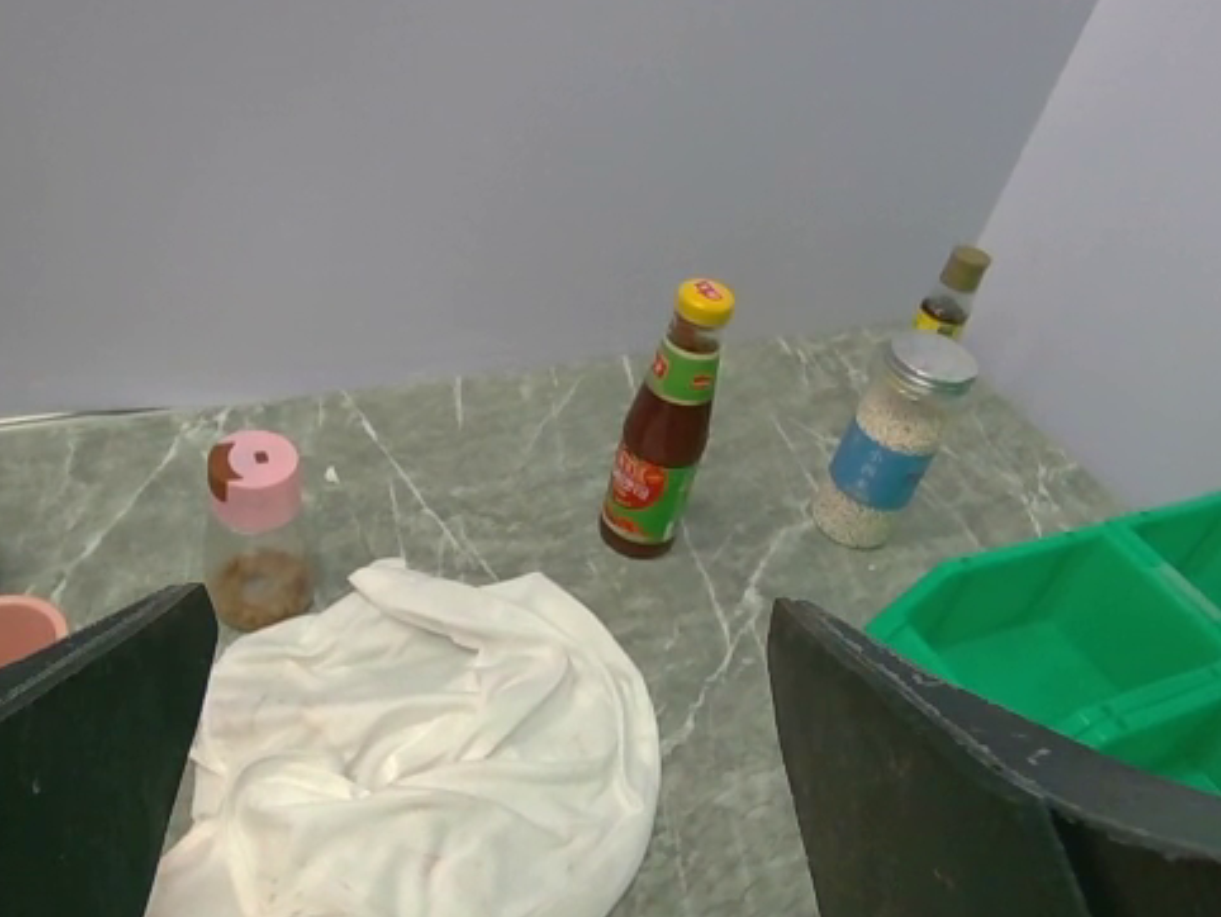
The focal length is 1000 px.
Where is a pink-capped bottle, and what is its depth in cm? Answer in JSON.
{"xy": [259, 556], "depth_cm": 54.3}
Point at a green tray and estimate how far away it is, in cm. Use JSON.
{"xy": [1153, 637], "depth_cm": 60.5}
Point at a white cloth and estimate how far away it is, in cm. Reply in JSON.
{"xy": [426, 756], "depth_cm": 50.5}
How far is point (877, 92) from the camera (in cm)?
76.0
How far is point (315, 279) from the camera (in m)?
0.69
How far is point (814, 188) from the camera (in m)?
0.80
